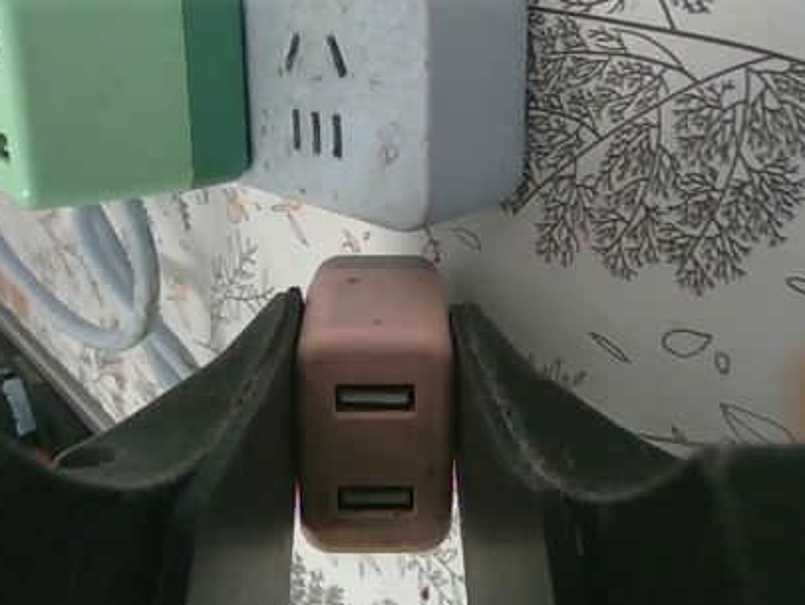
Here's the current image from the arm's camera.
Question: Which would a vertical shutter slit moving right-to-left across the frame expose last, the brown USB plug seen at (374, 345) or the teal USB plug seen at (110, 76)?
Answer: the teal USB plug

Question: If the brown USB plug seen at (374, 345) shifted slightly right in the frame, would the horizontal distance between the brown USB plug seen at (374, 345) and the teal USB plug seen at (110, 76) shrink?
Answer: no

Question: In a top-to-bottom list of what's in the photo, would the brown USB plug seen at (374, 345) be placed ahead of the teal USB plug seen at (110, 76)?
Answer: no

